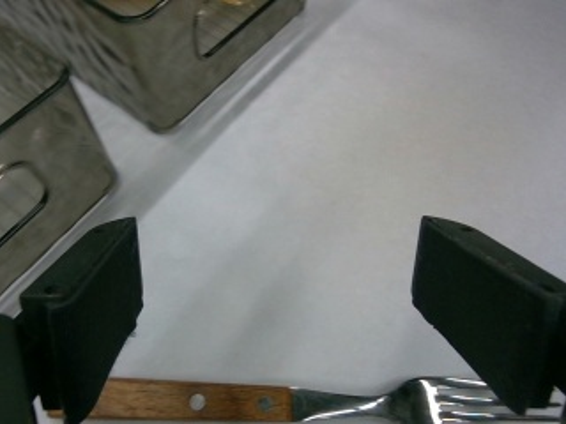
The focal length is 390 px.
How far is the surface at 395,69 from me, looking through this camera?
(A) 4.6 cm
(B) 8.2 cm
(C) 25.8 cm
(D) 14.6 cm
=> C
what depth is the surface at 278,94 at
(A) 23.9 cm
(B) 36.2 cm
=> A
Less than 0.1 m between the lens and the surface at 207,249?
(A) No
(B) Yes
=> A
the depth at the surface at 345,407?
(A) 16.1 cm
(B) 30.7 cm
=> A
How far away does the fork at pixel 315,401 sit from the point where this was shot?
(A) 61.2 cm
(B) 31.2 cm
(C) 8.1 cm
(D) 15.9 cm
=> D
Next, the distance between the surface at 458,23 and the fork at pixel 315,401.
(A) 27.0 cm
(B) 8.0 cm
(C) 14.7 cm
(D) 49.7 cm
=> A
